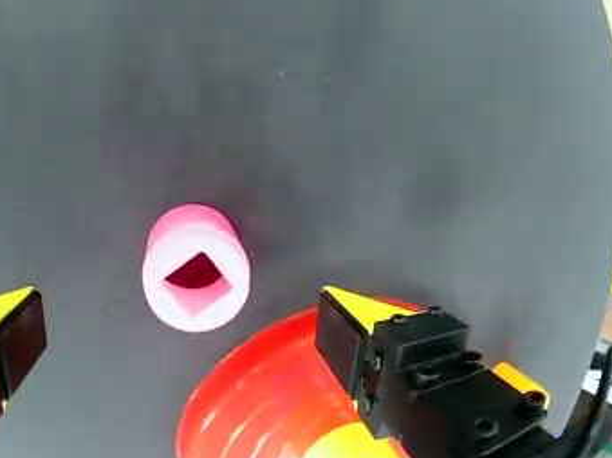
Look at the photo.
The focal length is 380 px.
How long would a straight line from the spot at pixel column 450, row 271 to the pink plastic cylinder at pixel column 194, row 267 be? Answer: Taking depth into account, the spot at pixel column 450, row 271 and the pink plastic cylinder at pixel column 194, row 267 are 15.6 cm apart.
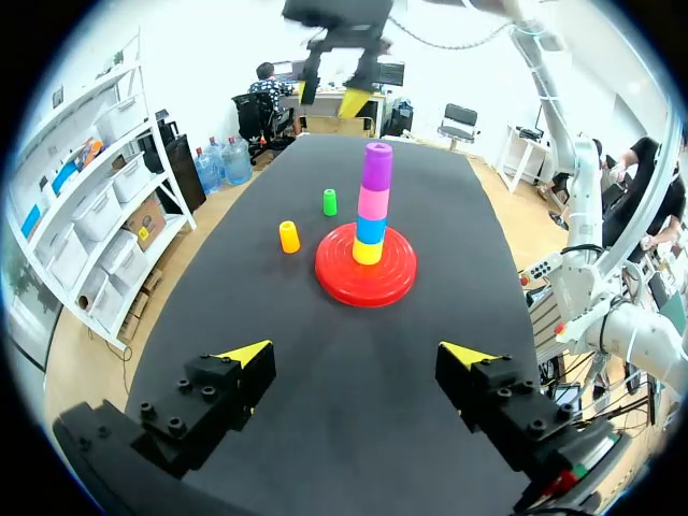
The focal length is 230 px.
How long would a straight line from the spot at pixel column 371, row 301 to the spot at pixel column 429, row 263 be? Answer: Taking depth into account, the spot at pixel column 371, row 301 and the spot at pixel column 429, row 263 are 14.4 cm apart.
